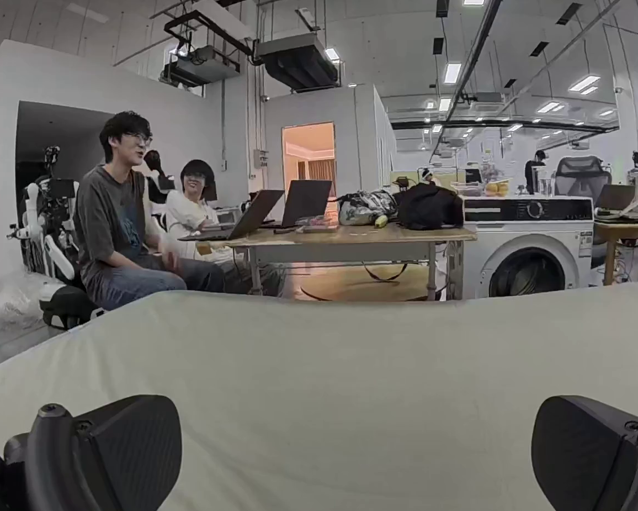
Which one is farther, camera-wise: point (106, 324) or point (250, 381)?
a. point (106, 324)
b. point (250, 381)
a. point (106, 324)
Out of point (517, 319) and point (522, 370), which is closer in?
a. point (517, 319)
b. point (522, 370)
b. point (522, 370)
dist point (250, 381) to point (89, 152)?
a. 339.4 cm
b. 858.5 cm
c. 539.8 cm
c. 539.8 cm
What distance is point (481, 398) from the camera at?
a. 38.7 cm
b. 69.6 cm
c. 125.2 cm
a. 38.7 cm
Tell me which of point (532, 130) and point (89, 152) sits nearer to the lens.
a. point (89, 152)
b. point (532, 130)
a. point (89, 152)
